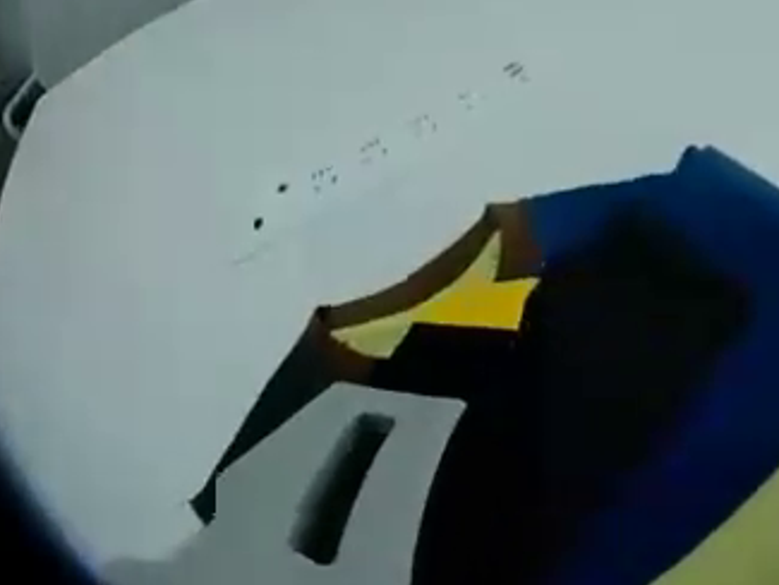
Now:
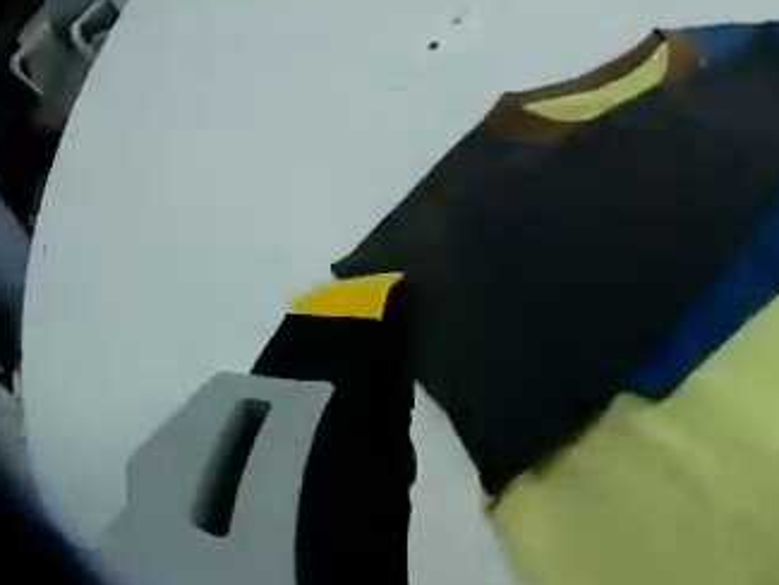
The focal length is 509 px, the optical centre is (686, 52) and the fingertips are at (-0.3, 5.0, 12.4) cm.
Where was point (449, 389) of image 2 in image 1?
out of view
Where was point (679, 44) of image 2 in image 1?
[516, 230]
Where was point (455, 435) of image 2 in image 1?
out of view
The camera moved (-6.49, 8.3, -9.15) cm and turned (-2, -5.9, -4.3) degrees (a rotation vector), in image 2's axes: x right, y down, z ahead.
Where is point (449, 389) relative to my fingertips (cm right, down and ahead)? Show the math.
Match in image 1: out of view, so can't triangulate
Depth: about 15.0 cm
Right of the camera: about -9.2 cm
Down from the camera: about 13.2 cm
Offset = (right, down, depth) - fingertips = (-9.2, 13.2, 15.0) - (-0.3, 5.0, 12.4) = (-8.9, 8.2, 2.6) cm
If I closed now, would that point be between the fingertips? no
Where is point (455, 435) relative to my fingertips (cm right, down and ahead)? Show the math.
Match in image 1: out of view, so can't triangulate
Depth: about 13.7 cm
Right of the camera: about -8.8 cm
Down from the camera: about 14.6 cm
Offset = (right, down, depth) - fingertips = (-8.8, 14.6, 13.7) - (-0.3, 5.0, 12.4) = (-8.5, 9.6, 1.3) cm
If I closed now, would that point be between the fingertips? no
